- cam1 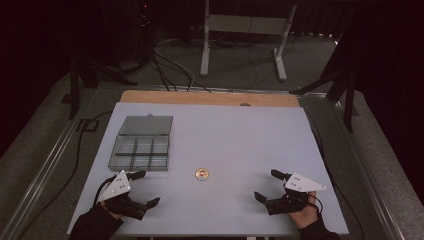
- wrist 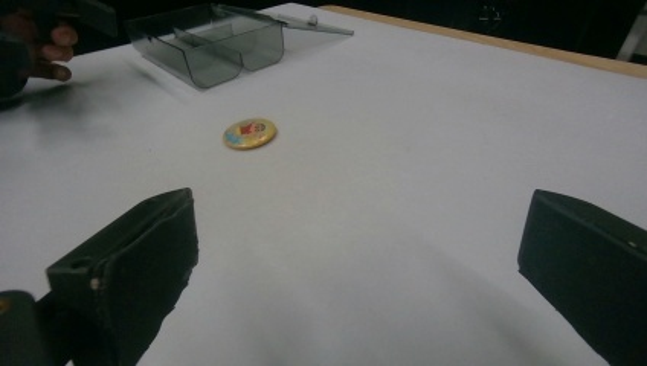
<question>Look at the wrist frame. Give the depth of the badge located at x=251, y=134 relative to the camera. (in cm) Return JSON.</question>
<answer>{"answer_cm": 27.1}</answer>
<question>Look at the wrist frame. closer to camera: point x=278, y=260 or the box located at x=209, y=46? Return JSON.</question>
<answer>{"answer": "point x=278, y=260"}</answer>
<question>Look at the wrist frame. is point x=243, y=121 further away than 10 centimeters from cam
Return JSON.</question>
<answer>{"answer": true}</answer>
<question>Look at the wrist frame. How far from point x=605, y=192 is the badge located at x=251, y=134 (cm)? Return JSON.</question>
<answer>{"answer_cm": 24.8}</answer>
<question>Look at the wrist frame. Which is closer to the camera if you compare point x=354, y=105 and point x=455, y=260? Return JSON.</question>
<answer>{"answer": "point x=455, y=260"}</answer>
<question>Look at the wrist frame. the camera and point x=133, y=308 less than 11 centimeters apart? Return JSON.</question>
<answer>{"answer": true}</answer>
